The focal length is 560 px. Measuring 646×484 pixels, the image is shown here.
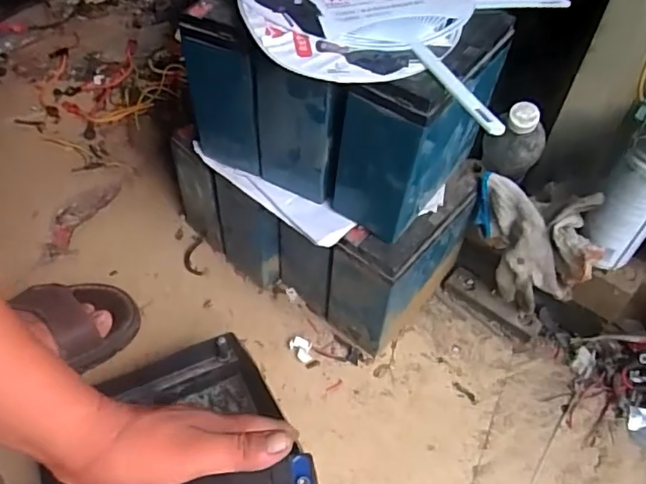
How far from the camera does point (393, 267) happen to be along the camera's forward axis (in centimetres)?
54.9

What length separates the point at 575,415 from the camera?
63.8cm

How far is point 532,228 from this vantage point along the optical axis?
1.999ft

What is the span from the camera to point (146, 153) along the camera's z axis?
875mm

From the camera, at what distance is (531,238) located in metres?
0.61

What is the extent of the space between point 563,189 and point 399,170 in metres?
0.26

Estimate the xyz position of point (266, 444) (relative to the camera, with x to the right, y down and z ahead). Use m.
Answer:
(-0.037, 0.131, 0.363)

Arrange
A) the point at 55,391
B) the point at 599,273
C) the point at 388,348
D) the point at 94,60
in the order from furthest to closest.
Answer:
1. the point at 94,60
2. the point at 388,348
3. the point at 599,273
4. the point at 55,391

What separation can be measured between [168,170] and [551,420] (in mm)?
625

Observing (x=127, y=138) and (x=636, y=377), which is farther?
(x=127, y=138)

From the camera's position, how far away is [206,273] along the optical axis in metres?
0.74

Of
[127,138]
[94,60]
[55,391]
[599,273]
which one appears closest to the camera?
[55,391]

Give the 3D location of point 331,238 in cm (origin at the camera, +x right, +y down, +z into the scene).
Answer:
(0.9, -0.3, 56.2)

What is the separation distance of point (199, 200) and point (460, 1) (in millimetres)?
382

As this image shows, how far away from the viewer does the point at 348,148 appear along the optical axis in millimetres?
522

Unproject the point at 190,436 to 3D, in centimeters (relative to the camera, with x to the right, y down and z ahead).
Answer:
(-8.4, 12.3, 35.6)

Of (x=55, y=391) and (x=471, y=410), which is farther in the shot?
(x=471, y=410)

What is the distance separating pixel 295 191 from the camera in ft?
1.97

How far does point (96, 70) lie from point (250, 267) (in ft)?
1.80

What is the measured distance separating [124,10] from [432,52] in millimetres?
881

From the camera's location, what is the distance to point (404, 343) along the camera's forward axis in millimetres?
686

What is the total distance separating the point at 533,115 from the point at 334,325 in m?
0.33

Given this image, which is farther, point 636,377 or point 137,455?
point 636,377
